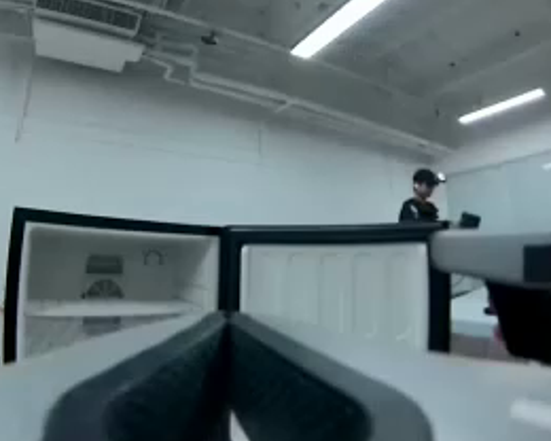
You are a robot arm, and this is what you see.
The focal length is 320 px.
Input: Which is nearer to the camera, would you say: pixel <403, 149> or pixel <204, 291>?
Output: pixel <204, 291>
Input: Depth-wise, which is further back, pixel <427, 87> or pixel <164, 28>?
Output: pixel <427, 87>
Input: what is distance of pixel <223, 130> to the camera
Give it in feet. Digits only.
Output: 11.3
